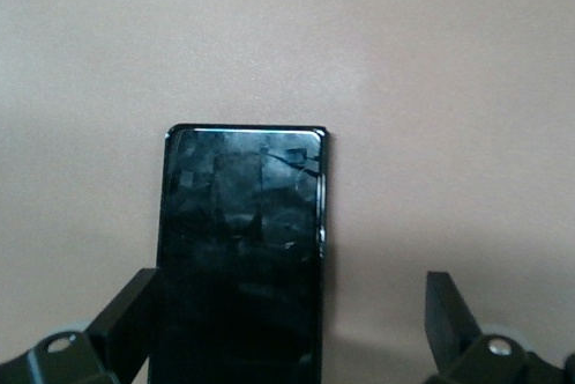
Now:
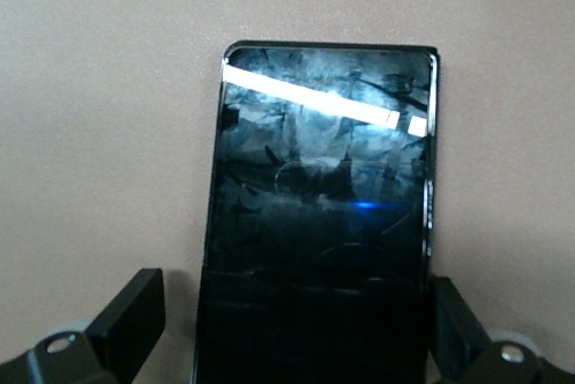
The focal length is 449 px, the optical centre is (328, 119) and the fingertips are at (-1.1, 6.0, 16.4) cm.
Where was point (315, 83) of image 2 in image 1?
[234, 157]
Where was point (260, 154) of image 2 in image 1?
[194, 213]
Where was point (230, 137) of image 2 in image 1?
[172, 200]
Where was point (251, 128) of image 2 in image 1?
[187, 193]
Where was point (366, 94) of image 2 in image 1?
[272, 165]
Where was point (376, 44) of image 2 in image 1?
[280, 125]
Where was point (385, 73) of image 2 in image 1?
[286, 148]
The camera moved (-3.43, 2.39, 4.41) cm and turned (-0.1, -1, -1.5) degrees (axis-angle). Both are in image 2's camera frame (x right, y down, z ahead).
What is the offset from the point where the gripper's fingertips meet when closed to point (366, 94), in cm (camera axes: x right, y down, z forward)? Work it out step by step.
Same point in image 1: (272, 165)
Lens distortion: small
Corrected for the turn = (272, 165) rotated by (0.1, 1, 1.5) degrees = (279, 163)
Parallax in x = 279 - 366 = -87 px
Pixels from centre = 279 - 328 = -49 px
Depth = (focal length * move right - pixels from centre * move ahead) / parallax = (449 * (-3.43) - (-49) * 4.41) / (-87) = (-1540.07 - (-216.09)) / (-87) = -1323.98 / (-87) = 15.2 cm
Right of the camera = (x - centre x) * depth / focal length = (366 - 328) * 15.2 / 449 = 1.3 cm
Down from the camera = (y - centre y) * depth / focal length = (94 - 119) * 15.2 / 449 = -0.8 cm
From the fingertips = (right, down, depth) - fingertips = (1.3, -0.8, 15.2) - (-1.1, 6.0, 16.4) = (2.4, -6.8, -1.2) cm
Between the fingers? no
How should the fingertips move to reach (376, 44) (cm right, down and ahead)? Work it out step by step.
Same point in image 1: (280, 125)
Lens distortion: small
Corrected for the turn = (280, 125) rotated by (0.1, 1, 1.5) degrees = (288, 123)
Parallax in x = 288 - 376 = -88 px
Pixels from centre = 288 - 328 = -40 px
Depth = (focal length * move right - pixels from centre * move ahead) / parallax = (449 * (-3.43) - (-40) * 4.41) / (-88) = (-1540.07 - (-176.4)) / (-88) = -1363.67 / (-88) = 15.5 cm
Right of the camera = (x - centre x) * depth / focal length = (376 - 328) * 15.5 / 449 = 1.7 cm
Down from the camera = (y - centre y) * depth / focal length = (44 - 119) * 15.5 / 449 = -2.6 cm
From the fingertips = (right, down, depth) - fingertips = (1.7, -2.6, 15.5) - (-1.1, 6.0, 16.4) = (2.8, -8.6, -0.9) cm
Between the fingers? no
